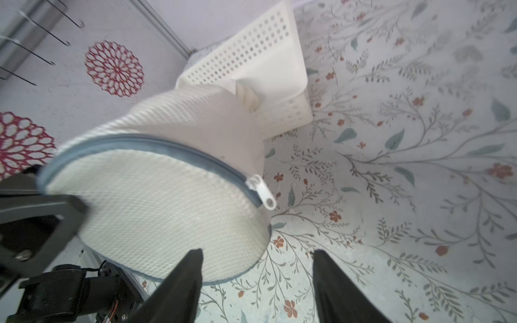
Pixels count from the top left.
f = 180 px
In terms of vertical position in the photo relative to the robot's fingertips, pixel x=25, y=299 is further down.
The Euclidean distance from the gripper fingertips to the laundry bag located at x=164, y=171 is 8 centimetres.
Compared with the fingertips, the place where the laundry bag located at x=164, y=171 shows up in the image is higher.
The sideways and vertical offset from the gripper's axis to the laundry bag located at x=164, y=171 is 6 centimetres left and 3 centimetres up.
